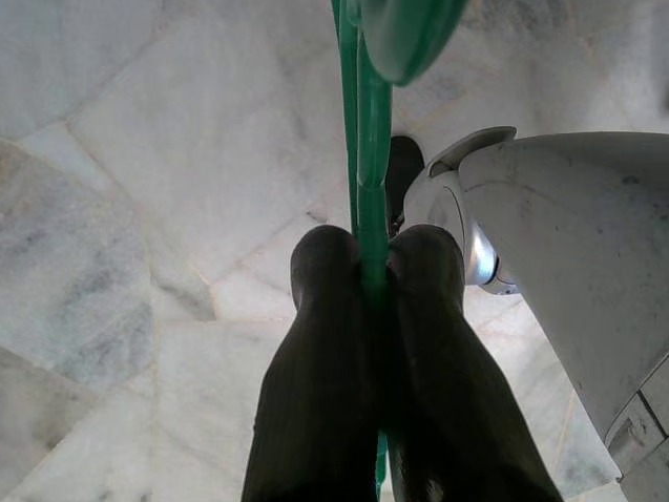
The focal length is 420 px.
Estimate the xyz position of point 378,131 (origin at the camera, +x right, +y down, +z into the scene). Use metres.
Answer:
(0.007, -0.020, 0.072)

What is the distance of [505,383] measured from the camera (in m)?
0.066

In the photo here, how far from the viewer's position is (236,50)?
1.783 feet

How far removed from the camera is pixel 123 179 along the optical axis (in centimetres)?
58.5

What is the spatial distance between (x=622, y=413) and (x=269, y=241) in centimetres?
51.6

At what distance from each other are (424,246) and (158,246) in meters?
0.607

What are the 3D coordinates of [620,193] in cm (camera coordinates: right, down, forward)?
(9.1, -1.8, 13.4)

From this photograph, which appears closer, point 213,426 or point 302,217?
point 302,217

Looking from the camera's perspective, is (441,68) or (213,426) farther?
(213,426)

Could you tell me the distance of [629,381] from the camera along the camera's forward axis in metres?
0.123

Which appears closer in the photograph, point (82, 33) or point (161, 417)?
point (82, 33)

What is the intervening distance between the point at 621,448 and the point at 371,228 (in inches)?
4.50

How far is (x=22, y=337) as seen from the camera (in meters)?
0.666

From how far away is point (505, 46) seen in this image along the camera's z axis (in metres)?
0.535

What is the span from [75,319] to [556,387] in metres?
0.753

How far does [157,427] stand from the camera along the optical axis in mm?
702

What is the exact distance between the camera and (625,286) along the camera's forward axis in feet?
0.410

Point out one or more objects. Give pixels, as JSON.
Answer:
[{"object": "green hanger", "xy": [367, 155]}]
